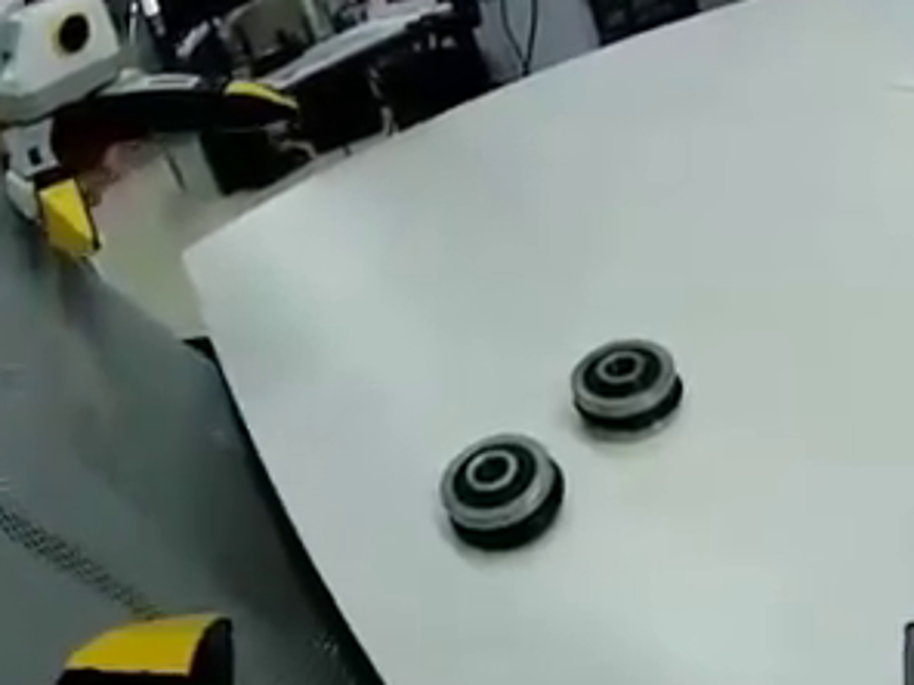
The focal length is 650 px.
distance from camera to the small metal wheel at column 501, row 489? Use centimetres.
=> 21.9 cm.
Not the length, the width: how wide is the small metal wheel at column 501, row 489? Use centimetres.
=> 4.3 cm.
